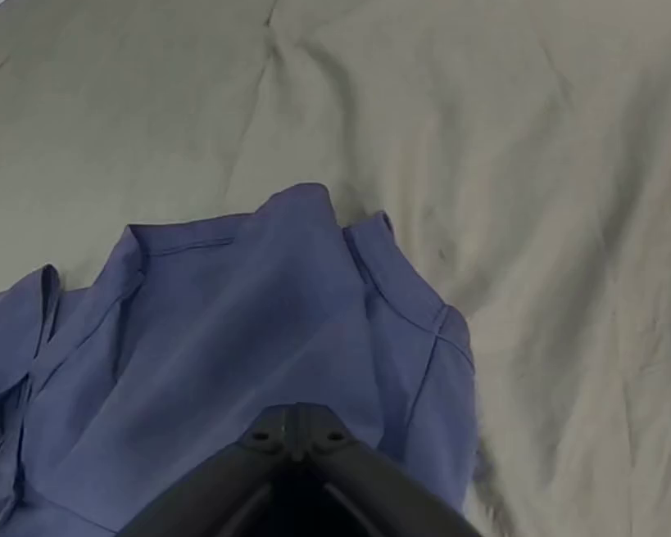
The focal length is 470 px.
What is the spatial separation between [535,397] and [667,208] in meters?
0.128

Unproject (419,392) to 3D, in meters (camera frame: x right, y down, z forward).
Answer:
(0.032, 0.047, 0.171)

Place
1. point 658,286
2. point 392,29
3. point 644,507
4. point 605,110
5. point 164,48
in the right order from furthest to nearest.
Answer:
point 164,48 > point 392,29 > point 605,110 > point 658,286 > point 644,507

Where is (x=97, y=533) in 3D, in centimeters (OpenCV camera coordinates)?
(-10.8, 12.8, 17.9)

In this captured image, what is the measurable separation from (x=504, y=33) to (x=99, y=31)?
1.567ft

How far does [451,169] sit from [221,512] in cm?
22.4

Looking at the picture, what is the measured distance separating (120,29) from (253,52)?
24.2 cm

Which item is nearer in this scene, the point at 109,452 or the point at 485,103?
the point at 109,452

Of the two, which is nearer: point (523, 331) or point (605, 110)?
point (523, 331)

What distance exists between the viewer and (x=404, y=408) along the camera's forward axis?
6.68 inches

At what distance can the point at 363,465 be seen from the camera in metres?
0.083

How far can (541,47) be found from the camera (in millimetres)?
290

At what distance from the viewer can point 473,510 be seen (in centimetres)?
16.9

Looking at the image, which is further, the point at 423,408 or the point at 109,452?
the point at 109,452

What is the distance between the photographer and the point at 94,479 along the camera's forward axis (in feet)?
0.627

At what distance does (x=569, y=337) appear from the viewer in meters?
0.194

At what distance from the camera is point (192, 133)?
1.055 ft

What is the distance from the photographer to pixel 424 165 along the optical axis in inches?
10.17

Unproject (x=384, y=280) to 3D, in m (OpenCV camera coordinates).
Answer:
(0.022, 0.005, 0.207)

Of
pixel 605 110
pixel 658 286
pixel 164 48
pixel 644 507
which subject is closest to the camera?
pixel 644 507

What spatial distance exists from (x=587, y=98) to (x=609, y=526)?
0.789 ft

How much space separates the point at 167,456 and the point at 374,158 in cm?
19.6

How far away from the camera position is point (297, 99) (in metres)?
0.311
